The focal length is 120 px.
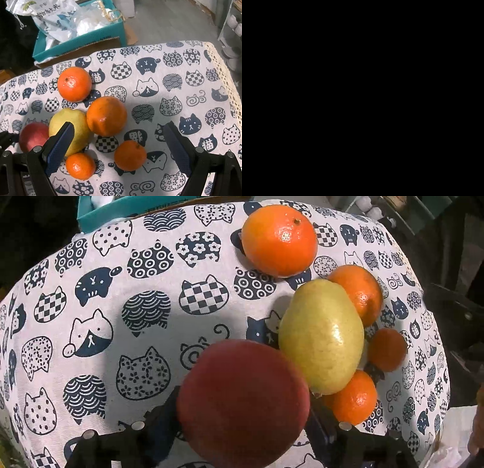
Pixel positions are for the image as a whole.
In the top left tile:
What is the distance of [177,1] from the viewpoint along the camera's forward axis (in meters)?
1.026

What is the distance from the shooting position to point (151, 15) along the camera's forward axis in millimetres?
919

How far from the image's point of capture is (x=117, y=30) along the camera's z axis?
0.364 m

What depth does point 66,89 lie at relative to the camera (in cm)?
20.0

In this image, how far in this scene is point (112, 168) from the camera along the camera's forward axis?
0.617 feet

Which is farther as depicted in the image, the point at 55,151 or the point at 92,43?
the point at 92,43

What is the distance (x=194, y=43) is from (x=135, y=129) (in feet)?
0.738

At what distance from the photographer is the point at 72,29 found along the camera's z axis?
38.3cm

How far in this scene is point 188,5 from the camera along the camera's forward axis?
3.199 ft

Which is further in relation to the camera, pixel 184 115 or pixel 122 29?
pixel 122 29

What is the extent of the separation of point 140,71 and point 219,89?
0.549 feet

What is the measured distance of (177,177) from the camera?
0.519 ft

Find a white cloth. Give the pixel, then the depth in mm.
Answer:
[184,85], 217 mm

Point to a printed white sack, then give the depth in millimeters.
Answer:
(48, 11), 331 millimeters

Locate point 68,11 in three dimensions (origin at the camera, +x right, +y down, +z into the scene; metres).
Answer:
(-0.224, -0.367, 0.397)

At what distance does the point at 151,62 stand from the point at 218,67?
0.151 meters

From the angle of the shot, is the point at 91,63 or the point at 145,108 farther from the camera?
the point at 91,63

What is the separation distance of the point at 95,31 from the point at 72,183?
1.339ft

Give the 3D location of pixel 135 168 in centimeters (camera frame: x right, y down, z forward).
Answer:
(2.1, 10.3, 15.7)
